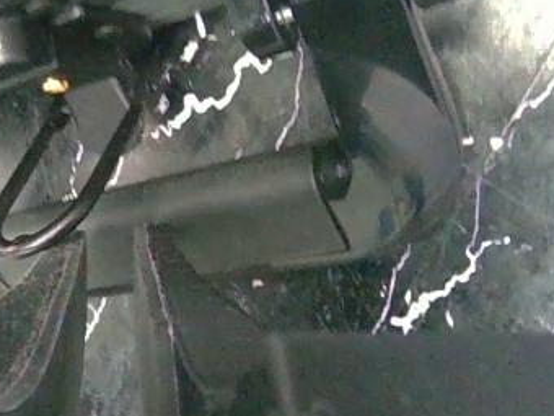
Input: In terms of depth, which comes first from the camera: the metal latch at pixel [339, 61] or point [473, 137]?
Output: The metal latch at pixel [339, 61]
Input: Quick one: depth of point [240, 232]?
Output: 147 millimeters
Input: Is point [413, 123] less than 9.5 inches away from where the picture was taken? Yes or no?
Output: Yes
